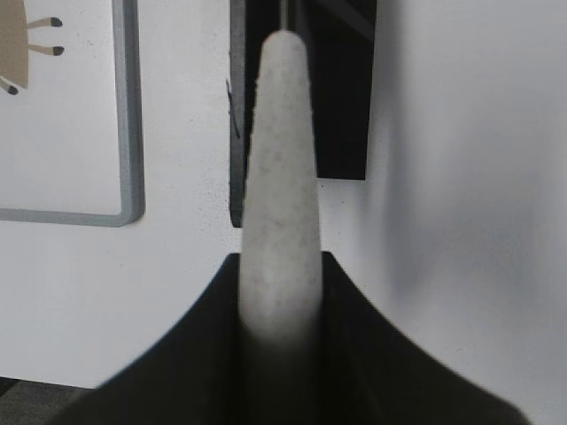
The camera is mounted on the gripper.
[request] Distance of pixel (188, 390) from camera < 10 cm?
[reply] yes
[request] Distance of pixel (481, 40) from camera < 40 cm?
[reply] yes
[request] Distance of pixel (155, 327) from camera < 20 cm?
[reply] no
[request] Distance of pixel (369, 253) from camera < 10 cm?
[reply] no
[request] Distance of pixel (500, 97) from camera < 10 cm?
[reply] no
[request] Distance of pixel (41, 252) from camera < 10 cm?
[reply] no
